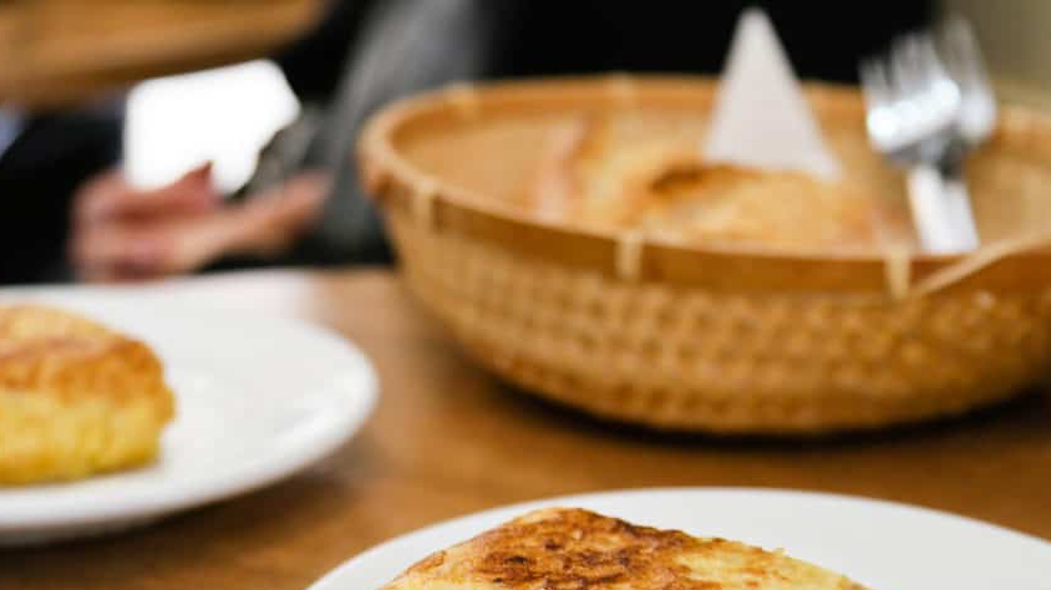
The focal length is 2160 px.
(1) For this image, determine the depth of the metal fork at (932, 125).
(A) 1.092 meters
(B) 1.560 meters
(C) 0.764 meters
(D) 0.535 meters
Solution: C
